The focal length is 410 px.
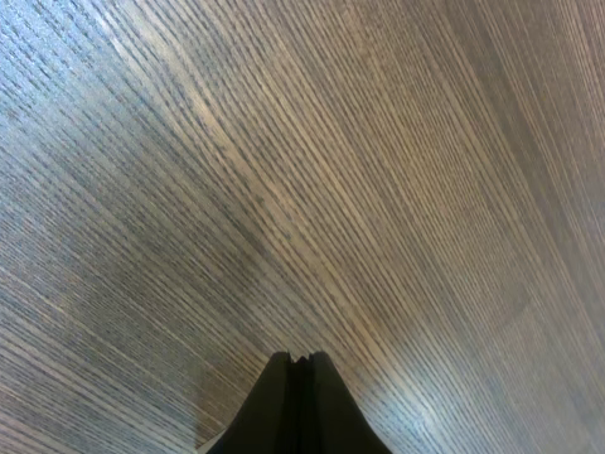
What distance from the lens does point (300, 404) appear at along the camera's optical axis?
0.077 metres

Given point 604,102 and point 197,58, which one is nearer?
point 197,58

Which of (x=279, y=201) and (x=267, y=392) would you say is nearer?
(x=267, y=392)

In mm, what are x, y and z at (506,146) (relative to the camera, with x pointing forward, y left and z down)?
(201, -101, -40)

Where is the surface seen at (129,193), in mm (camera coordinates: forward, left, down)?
(135, 57, -11)

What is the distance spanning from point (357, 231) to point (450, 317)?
0.079m

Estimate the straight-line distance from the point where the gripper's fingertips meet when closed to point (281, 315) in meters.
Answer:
0.075

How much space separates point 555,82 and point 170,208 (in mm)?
197

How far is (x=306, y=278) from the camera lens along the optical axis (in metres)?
0.171

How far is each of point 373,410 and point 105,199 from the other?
0.159 m

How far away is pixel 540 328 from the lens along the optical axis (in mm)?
247

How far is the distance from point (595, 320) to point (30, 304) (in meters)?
0.320

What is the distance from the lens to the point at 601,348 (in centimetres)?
28.3

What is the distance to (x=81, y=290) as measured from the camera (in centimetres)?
13.6

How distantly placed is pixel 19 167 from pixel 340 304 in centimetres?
12.8

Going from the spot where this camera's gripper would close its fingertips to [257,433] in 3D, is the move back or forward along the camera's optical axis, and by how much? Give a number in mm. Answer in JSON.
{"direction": "back", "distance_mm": 36}

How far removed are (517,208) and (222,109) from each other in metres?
0.162

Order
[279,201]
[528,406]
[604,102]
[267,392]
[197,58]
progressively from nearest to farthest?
[267,392] → [197,58] → [279,201] → [604,102] → [528,406]

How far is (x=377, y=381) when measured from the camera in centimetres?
20.0

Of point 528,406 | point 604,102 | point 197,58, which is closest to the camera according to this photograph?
point 197,58

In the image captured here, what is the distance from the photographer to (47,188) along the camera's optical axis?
0.411 feet

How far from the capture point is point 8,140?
0.119m

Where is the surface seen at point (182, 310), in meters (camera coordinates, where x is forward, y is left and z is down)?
(0.152, 0.045, 0.031)

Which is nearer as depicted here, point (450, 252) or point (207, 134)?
point (207, 134)

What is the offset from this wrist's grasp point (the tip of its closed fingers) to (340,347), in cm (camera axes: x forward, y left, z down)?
(9.1, -1.8, 2.1)

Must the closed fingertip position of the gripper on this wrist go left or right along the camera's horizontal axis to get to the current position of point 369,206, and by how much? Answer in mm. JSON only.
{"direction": "right", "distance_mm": 29}

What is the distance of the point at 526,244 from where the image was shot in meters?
0.224
